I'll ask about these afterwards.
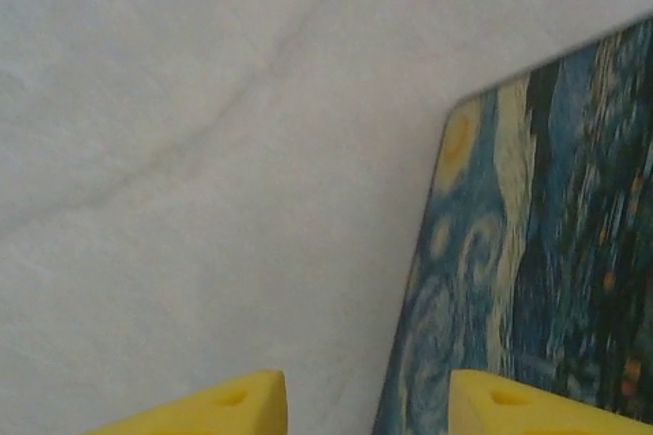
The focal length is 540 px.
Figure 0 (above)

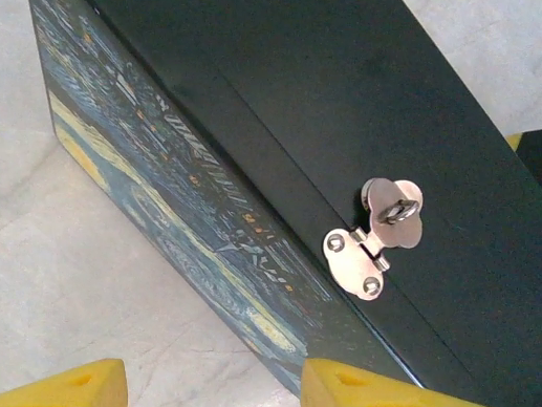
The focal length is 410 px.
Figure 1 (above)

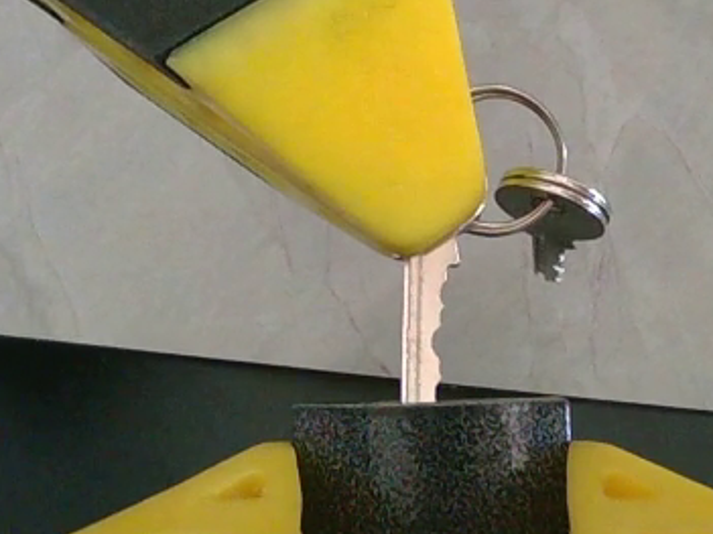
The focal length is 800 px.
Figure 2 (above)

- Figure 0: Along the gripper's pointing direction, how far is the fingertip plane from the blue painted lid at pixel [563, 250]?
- 6.8 cm
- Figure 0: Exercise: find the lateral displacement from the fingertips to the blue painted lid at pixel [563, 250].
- 5.9 cm right
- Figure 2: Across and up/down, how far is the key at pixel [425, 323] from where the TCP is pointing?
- 0.1 cm left / 1.5 cm up
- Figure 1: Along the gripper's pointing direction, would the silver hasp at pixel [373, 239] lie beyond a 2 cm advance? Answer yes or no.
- Yes
